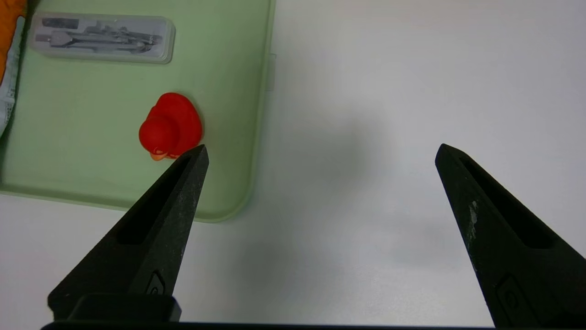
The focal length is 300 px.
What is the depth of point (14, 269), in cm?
26.3
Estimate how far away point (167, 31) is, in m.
0.245
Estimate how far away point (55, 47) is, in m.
0.254
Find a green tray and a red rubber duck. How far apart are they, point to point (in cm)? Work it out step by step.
Green tray: at (76, 161), depth ≈ 25.9 cm
Red rubber duck: at (171, 131), depth ≈ 21.4 cm
Offset in the image plane ≈ 10.6 cm
Depth offset = 25.9 − 21.4 = 4.5 cm
Straight-line distance = √(offset in the image plane² + depth offset²) = √(10.6² + 4.5²) = 11.5 cm
